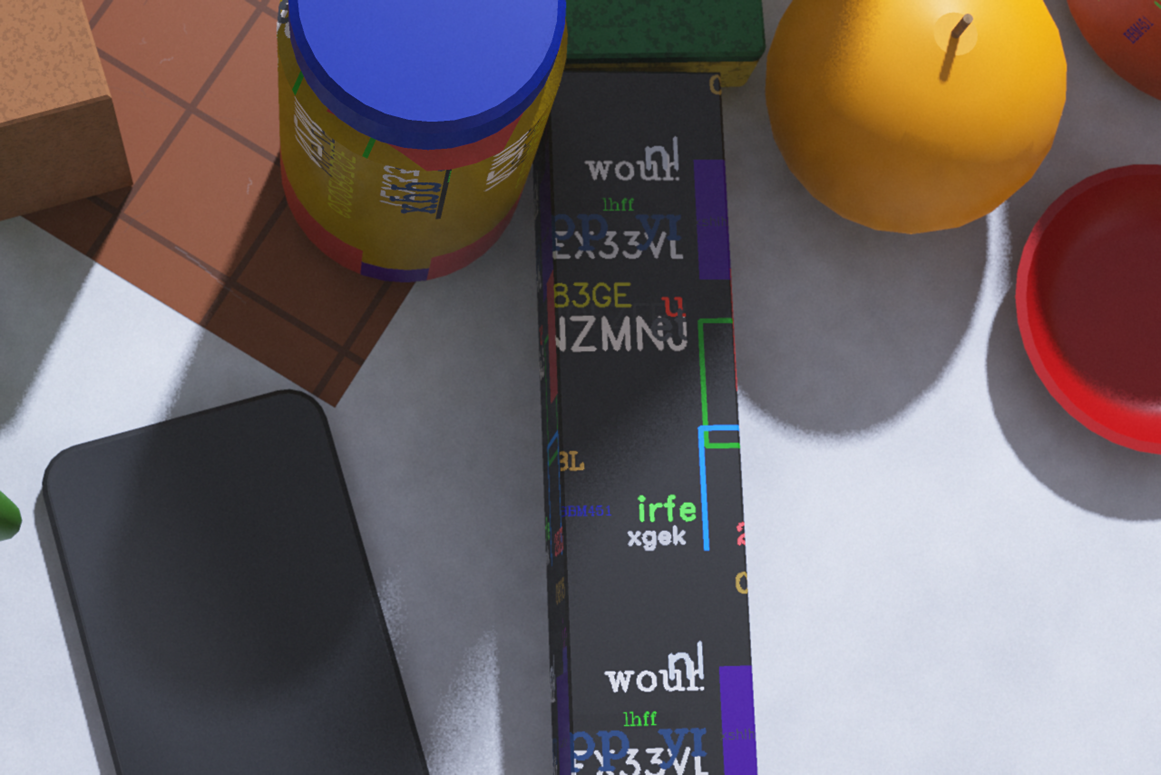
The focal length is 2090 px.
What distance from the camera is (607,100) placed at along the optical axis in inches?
21.48

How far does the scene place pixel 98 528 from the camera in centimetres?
53.5

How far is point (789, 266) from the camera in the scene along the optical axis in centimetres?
58.3

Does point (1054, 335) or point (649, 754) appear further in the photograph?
point (1054, 335)

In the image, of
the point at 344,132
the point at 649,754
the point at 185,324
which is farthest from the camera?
the point at 185,324

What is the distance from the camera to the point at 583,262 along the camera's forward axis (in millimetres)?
536

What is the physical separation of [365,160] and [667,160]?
10.4 cm

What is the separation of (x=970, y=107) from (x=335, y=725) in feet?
0.73

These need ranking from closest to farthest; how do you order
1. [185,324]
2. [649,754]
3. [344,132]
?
1. [344,132]
2. [649,754]
3. [185,324]

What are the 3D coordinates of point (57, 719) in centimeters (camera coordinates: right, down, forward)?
(-13.3, 8.4, 53.2)

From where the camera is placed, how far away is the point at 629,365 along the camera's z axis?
532mm

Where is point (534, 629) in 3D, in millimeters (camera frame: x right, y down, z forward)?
(-12, 64, 553)

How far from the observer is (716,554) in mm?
524

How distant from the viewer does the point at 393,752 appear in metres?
0.53

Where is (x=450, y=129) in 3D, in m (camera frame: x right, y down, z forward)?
(-0.028, -0.056, 0.451)

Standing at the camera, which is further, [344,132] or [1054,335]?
[1054,335]

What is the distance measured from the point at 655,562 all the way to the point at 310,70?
0.502 feet

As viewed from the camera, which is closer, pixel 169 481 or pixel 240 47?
pixel 169 481

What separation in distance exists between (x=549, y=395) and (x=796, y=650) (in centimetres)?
9.6

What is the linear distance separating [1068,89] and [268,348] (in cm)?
24.1

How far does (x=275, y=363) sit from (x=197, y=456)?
1.35 inches

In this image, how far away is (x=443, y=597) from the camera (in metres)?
0.55

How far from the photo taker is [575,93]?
545 millimetres
